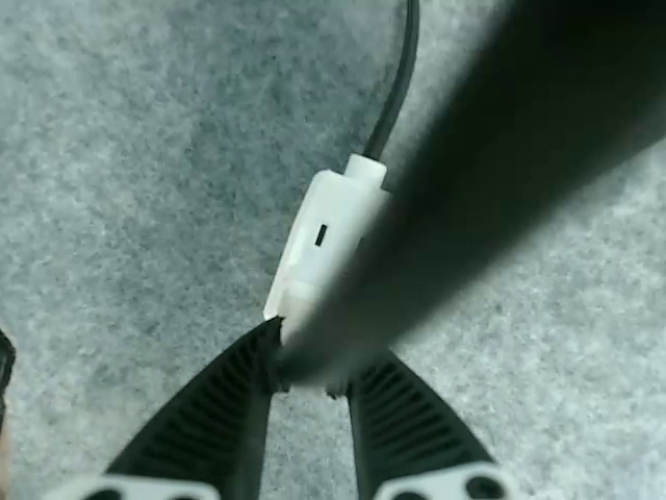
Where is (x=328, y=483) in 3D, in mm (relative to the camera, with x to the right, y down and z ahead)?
(-6, 74, 150)

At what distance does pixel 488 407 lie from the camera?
145mm

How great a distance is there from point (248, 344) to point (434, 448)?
51mm

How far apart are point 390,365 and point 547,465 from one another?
79 mm

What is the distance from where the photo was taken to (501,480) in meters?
0.08

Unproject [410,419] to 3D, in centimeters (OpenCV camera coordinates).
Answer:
(1.3, 3.4, 9.4)

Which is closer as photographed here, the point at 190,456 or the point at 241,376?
the point at 190,456

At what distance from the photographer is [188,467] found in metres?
0.08

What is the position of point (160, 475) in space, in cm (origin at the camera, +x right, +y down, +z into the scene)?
(-3.0, 3.7, 7.7)

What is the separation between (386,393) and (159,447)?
4.6 cm

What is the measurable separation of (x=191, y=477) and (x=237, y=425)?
0.01 metres

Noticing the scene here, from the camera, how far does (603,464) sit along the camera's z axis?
15.1 cm

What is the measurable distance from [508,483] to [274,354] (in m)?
0.06

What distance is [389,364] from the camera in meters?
0.11

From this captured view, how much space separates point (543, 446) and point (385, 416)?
0.264ft

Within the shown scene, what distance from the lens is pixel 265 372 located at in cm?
10.9

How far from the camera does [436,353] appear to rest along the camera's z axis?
0.14m

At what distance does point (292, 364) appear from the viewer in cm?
11.8

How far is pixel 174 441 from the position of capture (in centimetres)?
8.4
